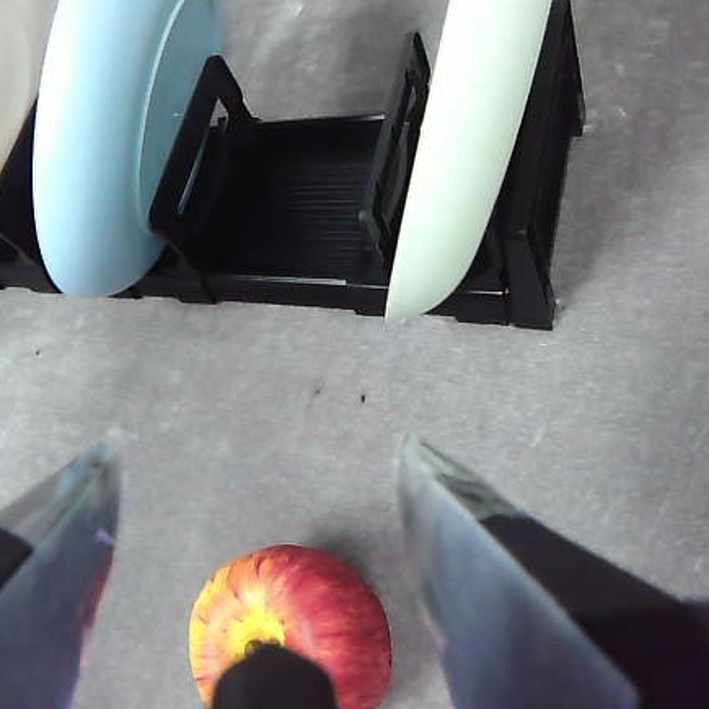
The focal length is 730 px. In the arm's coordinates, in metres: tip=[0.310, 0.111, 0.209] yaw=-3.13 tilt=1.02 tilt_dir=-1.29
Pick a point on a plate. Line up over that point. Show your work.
Plate: at (139, 20)
Going straight down, the gripper lands at: (456, 648)
Gap right in the image: about -0.063 m
Gap up in the image: about 0.199 m
Image right, in the arm's axes = (cos(yaw), sin(yaw)) = (cos(-3.13), sin(-3.13)) = (-1.000, -0.012)
Image up, in the arm's axes = (-sin(yaw), cos(yaw)) = (0.012, -1.000)
Move = gap right * image right + gap up * image up = -0.063 * (-1.000, -0.012) + 0.199 * (0.012, -1.000) = (0.065, -0.198) m
New position = tip + move = (0.310, 0.111) + (0.065, -0.198) = (0.375, -0.087) m
Distance to move = sqrt(0.065^2 + (-0.198)^2) = 0.208 m
Lined up to begin with (within 0.02 m)? 0.208 >= 0.02, so no
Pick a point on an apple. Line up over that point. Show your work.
Apple: at (299, 598)
Going straight down, the gripper lands at: (456, 648)
Gap right in the image: about -0.041 m
Gap up in the image: about 0.007 m
Image right, in the arm's axes = (cos(yaw), sin(yaw)) = (cos(-3.13), sin(-3.13)) = (-1.000, -0.012)
Image up, in the arm's axes = (-sin(yaw), cos(yaw)) = (0.012, -1.000)
Move = gap right * image right + gap up * image up = -0.041 * (-1.000, -0.012) + 0.007 * (0.012, -1.000) = (0.041, -0.007) m
New position = tip + move = (0.310, 0.111) + (0.041, -0.007) = (0.351, 0.104) m
Distance to move = sqrt(0.041^2 + (-0.007)^2) = 0.042 m
Lined up to begin with (within 0.02 m)? 0.042 >= 0.02, so no
